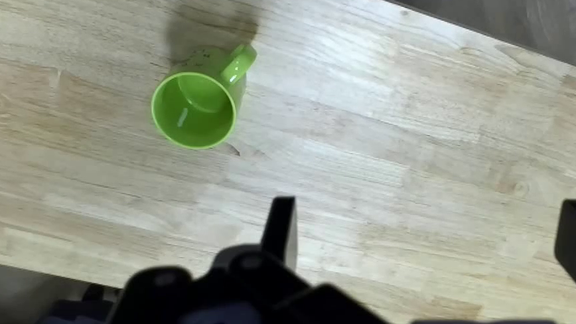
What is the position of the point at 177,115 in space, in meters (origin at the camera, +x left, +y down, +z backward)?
(0.122, -0.052, -0.558)

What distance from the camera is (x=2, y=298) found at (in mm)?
1700

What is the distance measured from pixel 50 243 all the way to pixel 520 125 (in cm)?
66.4

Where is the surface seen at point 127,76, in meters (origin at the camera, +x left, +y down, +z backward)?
(0.187, -0.101, -0.595)

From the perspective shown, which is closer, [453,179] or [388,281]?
[453,179]

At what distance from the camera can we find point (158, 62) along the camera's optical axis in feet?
1.919

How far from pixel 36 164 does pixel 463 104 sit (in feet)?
1.802

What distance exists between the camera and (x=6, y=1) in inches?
22.08

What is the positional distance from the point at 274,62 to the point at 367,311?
0.509 m

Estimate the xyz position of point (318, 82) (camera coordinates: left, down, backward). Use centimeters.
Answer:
(-3.7, -9.6, -58.6)

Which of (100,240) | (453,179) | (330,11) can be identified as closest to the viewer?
(330,11)

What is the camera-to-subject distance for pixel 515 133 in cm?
60.5

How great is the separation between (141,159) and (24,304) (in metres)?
1.340

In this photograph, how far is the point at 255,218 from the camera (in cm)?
68.9

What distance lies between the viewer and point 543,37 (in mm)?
1202

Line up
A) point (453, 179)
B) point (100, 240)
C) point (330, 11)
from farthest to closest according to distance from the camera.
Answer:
point (100, 240)
point (453, 179)
point (330, 11)

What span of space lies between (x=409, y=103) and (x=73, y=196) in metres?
0.460

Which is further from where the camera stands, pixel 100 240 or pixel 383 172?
pixel 100 240

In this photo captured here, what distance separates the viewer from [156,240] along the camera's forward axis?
0.717 meters

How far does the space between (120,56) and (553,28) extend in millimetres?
1089

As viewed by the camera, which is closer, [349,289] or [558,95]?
[558,95]

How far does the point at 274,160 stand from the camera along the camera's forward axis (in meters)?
0.642

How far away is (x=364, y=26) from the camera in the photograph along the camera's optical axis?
1.803ft
